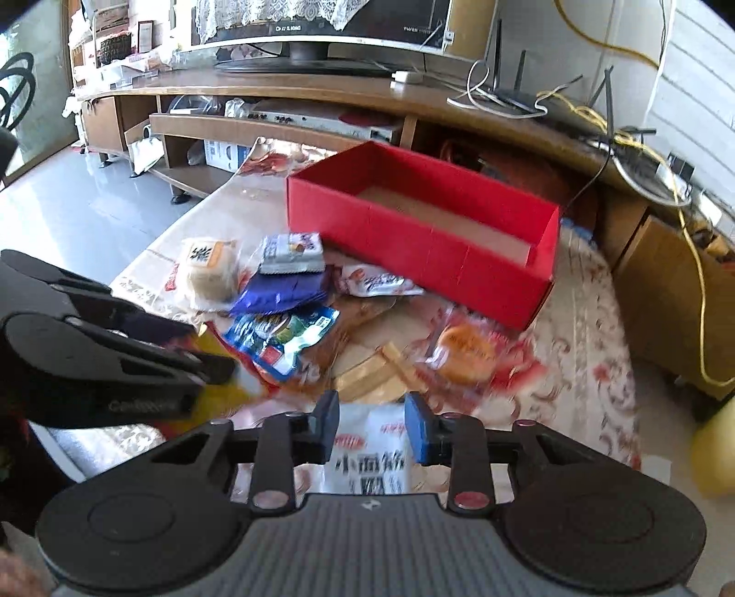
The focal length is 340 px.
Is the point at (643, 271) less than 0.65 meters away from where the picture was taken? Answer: yes
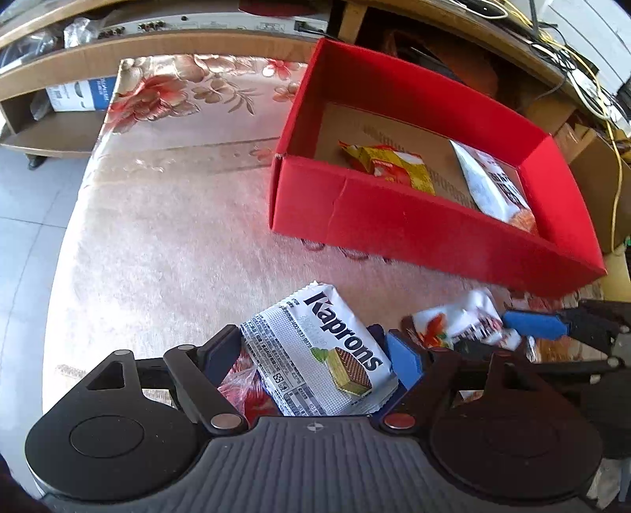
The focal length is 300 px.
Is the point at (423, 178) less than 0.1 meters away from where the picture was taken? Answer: no
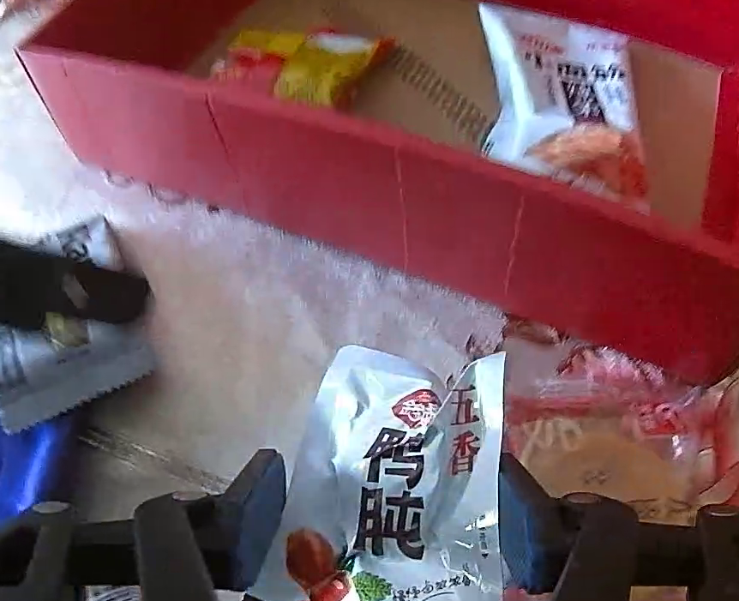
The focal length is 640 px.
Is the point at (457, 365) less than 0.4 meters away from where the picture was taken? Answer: yes
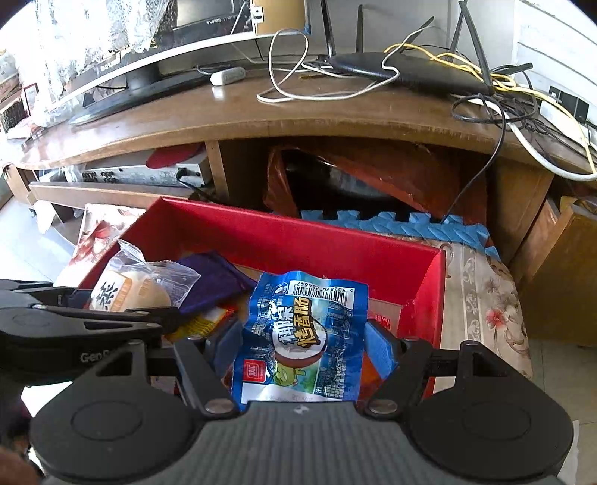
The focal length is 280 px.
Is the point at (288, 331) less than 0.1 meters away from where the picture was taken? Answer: no
